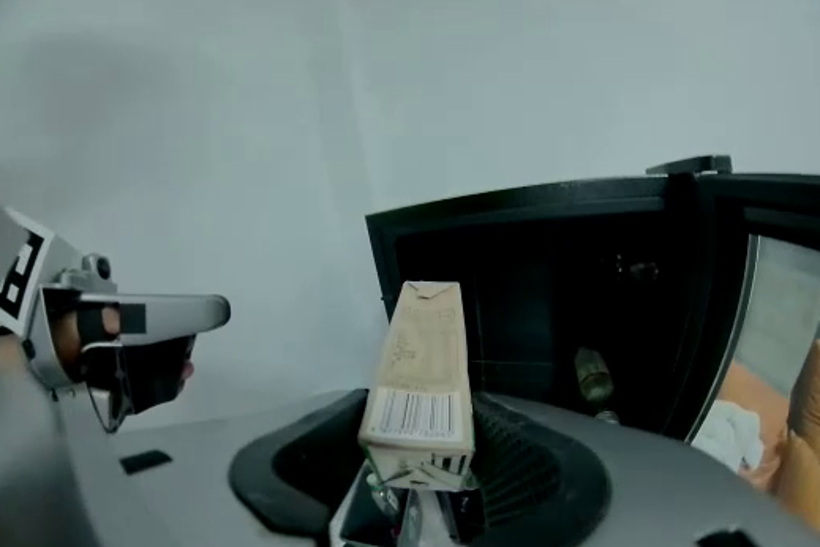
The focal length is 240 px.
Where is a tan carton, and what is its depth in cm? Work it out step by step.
Location: (422, 365)
Opposite edges: (371, 388), (469, 385)
Span in pixels = √((469 − 371)² + (388 − 385)²) = 98 px
Real span ≈ 4.0 cm
Distance = focal length × real span / span in pixels = 240 × 4.0 / 98 = 9.8 cm
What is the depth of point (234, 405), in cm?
39.4
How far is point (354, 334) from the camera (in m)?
0.731
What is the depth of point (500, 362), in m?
0.603
